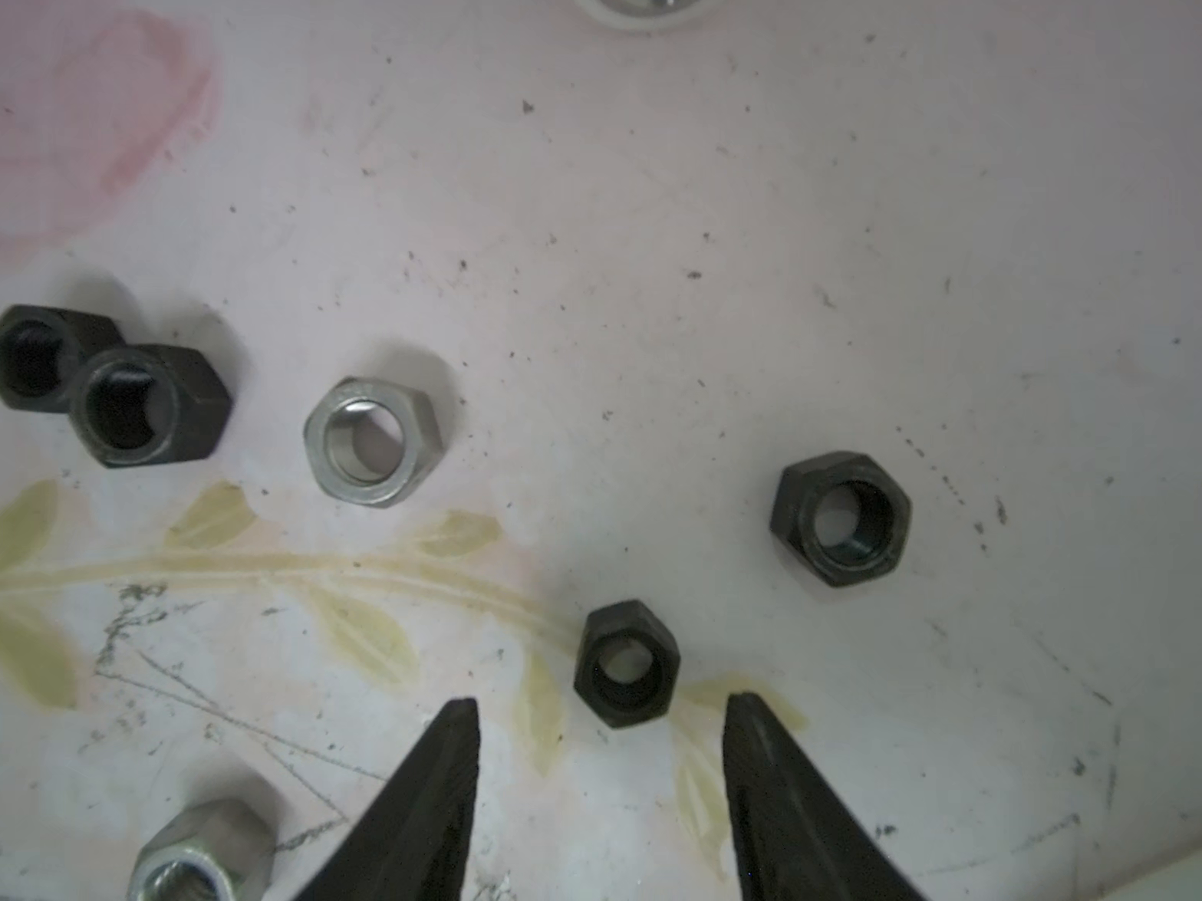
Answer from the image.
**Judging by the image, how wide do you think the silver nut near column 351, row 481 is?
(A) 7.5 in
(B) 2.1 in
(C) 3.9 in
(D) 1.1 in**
D

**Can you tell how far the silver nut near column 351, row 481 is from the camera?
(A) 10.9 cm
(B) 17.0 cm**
A

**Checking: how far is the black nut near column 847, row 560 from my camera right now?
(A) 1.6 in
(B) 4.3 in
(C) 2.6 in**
B

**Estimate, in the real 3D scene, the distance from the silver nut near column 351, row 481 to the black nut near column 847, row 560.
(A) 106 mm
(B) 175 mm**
A

